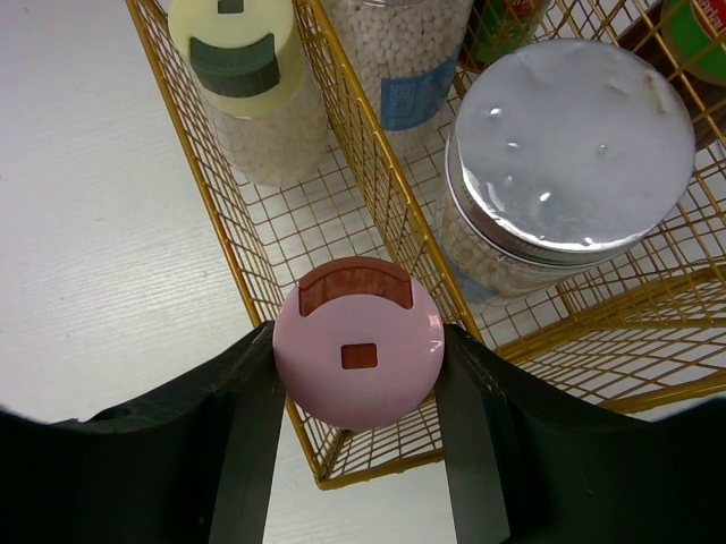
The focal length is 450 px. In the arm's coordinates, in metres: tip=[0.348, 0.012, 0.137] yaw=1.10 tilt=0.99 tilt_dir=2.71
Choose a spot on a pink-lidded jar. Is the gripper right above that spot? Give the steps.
Pink-lidded jar: at (356, 360)
Going straight down, the gripper lands at: (359, 332)
Offset right in the picture ≈ 0.001 m
Offset up in the picture ≈ -0.008 m
Picture right, in the arm's axes = (cos(yaw), sin(yaw)) = (cos(1.10), sin(1.10)) = (0.454, 0.891)
Picture up, in the arm's axes = (-sin(yaw), cos(yaw)) = (-0.891, 0.454)
Move = offset right × picture right + offset up × picture up = 0.001 × (0.454, 0.891) + (-0.008) × (-0.891, 0.454) = (0.008, -0.003) m
Goal = tip + move = (0.348, 0.012) + (0.008, -0.003) = (0.356, 0.009) m
Length of the move = √(0.008² + (-0.003)²) = 0.009 m
Lined up (within 0.02 m)? 0.009 < 0.02, so yes
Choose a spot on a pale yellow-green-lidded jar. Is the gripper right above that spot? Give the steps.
Pale yellow-green-lidded jar: at (238, 69)
Going straight down, the gripper lands at: (359, 332)
Offset right in the picture ≈ -0.042 m
Offset up in the picture ≈ 0.094 m
Picture right, in the arm's axes = (cos(yaw), sin(yaw)) = (cos(1.10), sin(1.10)) = (0.454, 0.891)
Picture up, in the arm's axes = (-sin(yaw), cos(yaw)) = (-0.891, 0.454)
Move = offset right × picture right + offset up × picture up = -0.042 × (0.454, 0.891) + 0.094 × (-0.891, 0.454) = (-0.103, 0.005) m
Goal = tip + move = (0.348, 0.012) + (-0.103, 0.005) = (0.245, 0.017) m
Length of the move = √((-0.103)² + 0.005²) = 0.103 m
Lined up (within 0.02 m)? 0.103 ≥ 0.02, so no
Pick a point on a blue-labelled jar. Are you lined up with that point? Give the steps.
Blue-labelled jar: at (411, 57)
Going straight down, the gripper lands at: (359, 332)
Offset right in the picture ≈ 0.019 m
Offset up in the picture ≈ 0.099 m
Picture right, in the arm's axes = (cos(yaw), sin(yaw)) = (cos(1.10), sin(1.10)) = (0.454, 0.891)
Picture up, in the arm's axes = (-sin(yaw), cos(yaw)) = (-0.891, 0.454)
Move = offset right × picture right + offset up × picture up = 0.019 × (0.454, 0.891) + 0.099 × (-0.891, 0.454) = (-0.080, 0.062) m
Goal = tip + move = (0.348, 0.012) + (-0.080, 0.062) = (0.268, 0.074) m
Length of the move = √((-0.080)² + 0.062²) = 0.101 m
Lined up (within 0.02 m)? 0.101 ≥ 0.02, so no
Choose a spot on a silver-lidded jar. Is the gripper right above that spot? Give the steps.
Silver-lidded jar: at (566, 146)
Going straight down, the gripper lands at: (359, 332)
Offset right in the picture ≈ 0.053 m
Offset up in the picture ≈ 0.044 m
Picture right, in the arm's axes = (cos(yaw), sin(yaw)) = (cos(1.10), sin(1.10)) = (0.454, 0.891)
Picture up, in the arm's axes = (-sin(yaw), cos(yaw)) = (-0.891, 0.454)
Move = offset right × picture right + offset up × picture up = 0.053 × (0.454, 0.891) + 0.044 × (-0.891, 0.454) = (-0.015, 0.067) m
Goal = tip + move = (0.348, 0.012) + (-0.015, 0.067) = (0.333, 0.079) m
Length of the move = √((-0.015)² + 0.067²) = 0.069 m
Lined up (within 0.02 m)? 0.069 ≥ 0.02, so no
